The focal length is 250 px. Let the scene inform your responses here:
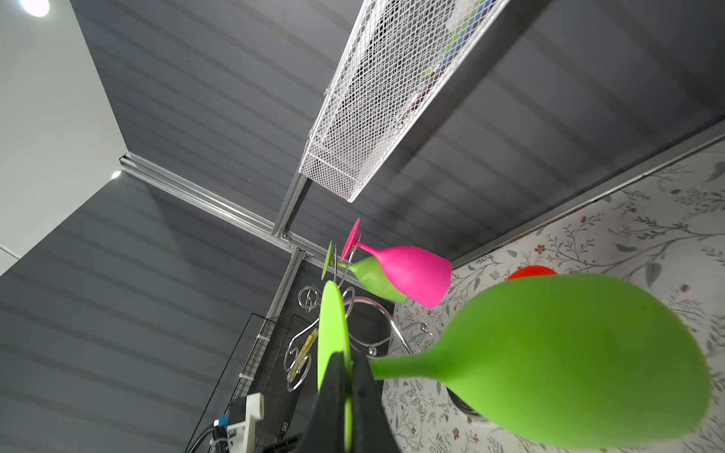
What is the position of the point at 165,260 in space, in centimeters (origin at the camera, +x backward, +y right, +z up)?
(-68.9, -49.8, -10.0)

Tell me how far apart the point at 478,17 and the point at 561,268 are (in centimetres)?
39.4

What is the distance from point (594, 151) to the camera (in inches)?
16.15

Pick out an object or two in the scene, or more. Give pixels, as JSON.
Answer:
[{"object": "green glass", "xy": [569, 365]}]

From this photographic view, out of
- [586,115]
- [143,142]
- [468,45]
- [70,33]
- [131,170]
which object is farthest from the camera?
[131,170]

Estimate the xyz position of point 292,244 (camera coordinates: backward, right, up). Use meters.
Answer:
(-0.837, -0.189, -0.072)

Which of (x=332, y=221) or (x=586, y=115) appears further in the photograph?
(x=332, y=221)

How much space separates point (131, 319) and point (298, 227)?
0.46m

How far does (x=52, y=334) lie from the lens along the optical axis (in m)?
0.54

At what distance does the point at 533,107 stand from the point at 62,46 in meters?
0.83

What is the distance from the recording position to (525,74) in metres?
0.36

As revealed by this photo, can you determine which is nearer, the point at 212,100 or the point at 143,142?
the point at 212,100

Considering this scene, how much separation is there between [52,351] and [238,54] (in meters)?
0.68

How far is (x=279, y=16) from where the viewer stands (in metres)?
0.38

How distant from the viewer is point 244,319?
2.305 ft

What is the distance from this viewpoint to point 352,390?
0.07 meters

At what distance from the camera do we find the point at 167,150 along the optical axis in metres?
0.70

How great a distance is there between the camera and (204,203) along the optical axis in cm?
78.3
